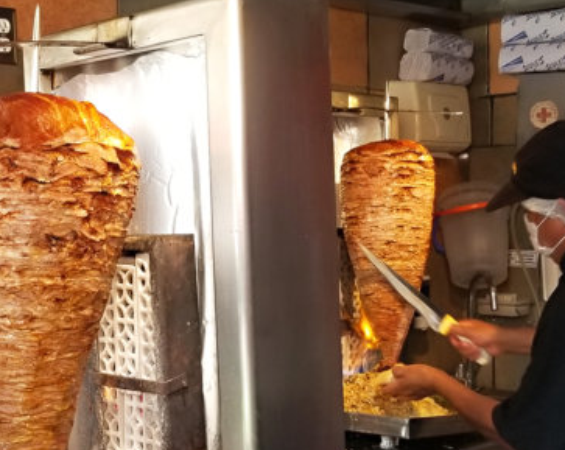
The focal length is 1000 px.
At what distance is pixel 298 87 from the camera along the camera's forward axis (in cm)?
230

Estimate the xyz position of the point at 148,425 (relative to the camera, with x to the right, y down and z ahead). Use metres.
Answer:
(-0.31, 0.47, 2.29)

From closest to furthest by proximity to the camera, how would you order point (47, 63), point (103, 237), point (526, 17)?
1. point (103, 237)
2. point (47, 63)
3. point (526, 17)

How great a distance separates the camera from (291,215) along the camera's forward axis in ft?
7.51

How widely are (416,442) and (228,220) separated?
1.62m

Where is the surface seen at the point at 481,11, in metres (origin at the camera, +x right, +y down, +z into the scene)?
(0.91, -0.97, 4.89)

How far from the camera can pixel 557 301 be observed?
2.87m

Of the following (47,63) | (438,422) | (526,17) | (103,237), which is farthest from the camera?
(526,17)

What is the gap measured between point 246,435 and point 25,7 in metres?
1.79

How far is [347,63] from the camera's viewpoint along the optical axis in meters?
4.61

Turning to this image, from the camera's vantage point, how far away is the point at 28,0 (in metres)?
3.31

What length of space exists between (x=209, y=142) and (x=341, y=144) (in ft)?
5.87

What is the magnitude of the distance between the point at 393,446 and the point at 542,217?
900 millimetres

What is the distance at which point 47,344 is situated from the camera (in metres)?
2.00

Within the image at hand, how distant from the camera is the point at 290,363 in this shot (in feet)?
7.47

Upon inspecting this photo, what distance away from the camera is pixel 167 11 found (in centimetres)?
233

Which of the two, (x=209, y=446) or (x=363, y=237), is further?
(x=363, y=237)

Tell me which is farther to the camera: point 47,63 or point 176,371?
point 47,63

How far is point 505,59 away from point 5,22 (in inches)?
96.5

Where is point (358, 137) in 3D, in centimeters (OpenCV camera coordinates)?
(29, -33, 402)

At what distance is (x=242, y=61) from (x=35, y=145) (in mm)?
505

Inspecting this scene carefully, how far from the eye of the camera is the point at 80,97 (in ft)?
8.76

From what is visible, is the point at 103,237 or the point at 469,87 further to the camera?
the point at 469,87
